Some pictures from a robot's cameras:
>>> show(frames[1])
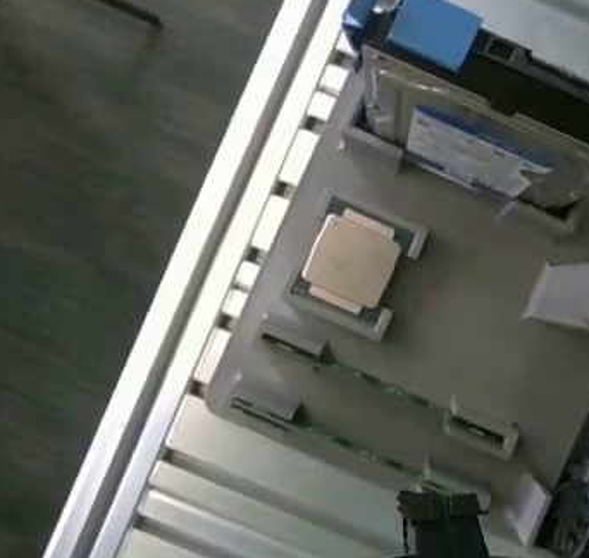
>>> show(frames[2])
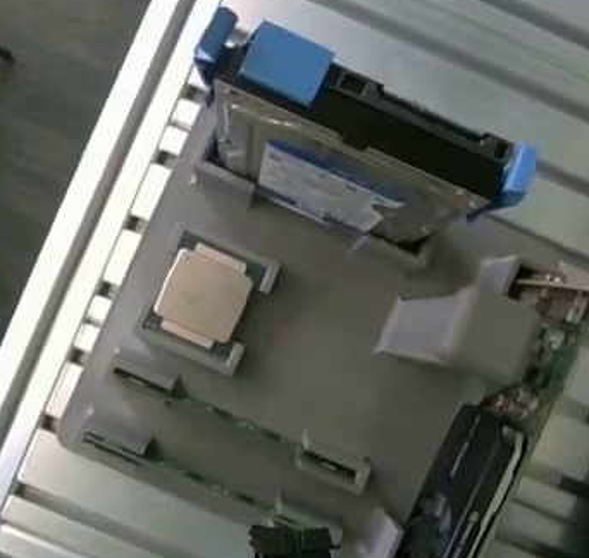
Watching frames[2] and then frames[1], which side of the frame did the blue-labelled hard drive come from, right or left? left
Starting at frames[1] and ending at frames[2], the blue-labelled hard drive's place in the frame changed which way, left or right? left
